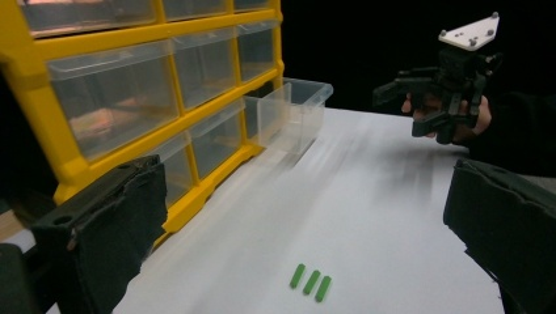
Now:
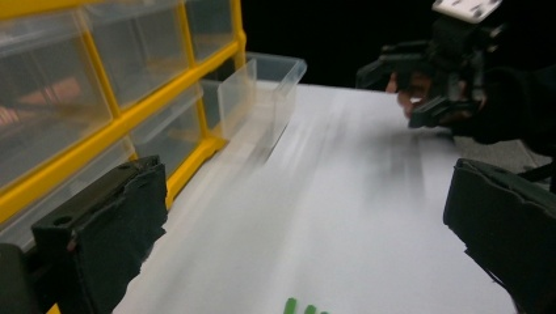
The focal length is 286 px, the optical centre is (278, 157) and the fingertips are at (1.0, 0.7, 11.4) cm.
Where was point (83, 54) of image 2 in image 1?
[166, 68]
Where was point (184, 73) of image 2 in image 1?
[232, 89]
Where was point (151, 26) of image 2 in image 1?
[210, 55]
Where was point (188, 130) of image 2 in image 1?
[231, 137]
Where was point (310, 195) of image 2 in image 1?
[327, 193]
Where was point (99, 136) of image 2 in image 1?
[167, 127]
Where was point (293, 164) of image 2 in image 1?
[317, 169]
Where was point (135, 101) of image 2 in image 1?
[196, 105]
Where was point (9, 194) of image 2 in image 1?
[99, 162]
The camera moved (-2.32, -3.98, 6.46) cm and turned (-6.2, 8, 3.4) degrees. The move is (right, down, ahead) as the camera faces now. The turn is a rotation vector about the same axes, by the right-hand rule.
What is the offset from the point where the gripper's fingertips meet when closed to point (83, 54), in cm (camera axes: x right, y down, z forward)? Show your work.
Same point in image 1: (166, 68)
Lens distortion: small, but there's too little parallax to triangulate reliably
Depth ~ 19.7 cm
Right of the camera ~ -13.6 cm
Down from the camera ~ -7.2 cm
From the fingertips = (right, down, depth) - fingertips = (-13.6, -7.2, 19.7) - (1.0, 0.7, 11.4) = (-14.6, -7.9, 8.3) cm
Would closing now pinch that exact spot? no
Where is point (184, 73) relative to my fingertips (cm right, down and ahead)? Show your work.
Same point in image 1: (232, 89)
Lens distortion: small
Without the rotation = (232, 89) rotated by (6.2, -8, -3.4) degrees = (182, 57)
Disparity in y = 57 - 73 = -16 px
Pixels from centre = 57 - 157 = -100 px
Depth = (focal length * move down - pixels from centre * move ahead) / disparity = (286 * (-3.98) - (-100) * 6.46) / (-16) = (-1138.28 - (-646)) / (-16) = -492.28 / (-16) = 30.8 cm
Right of the camera = (x - centre x) * depth / focal length = (184 - 278) * 30.8 / 286 = -10.1 cm
Down from the camera = (y - centre y) * depth / focal length = (73 - 157) * 30.8 / 286 = -9.0 cm
From the fingertips = (right, down, depth) - fingertips = (-10.1, -9.0, 30.8) - (1.0, 0.7, 11.4) = (-11.1, -9.7, 19.4) cm
Would closing now pinch that exact spot? no
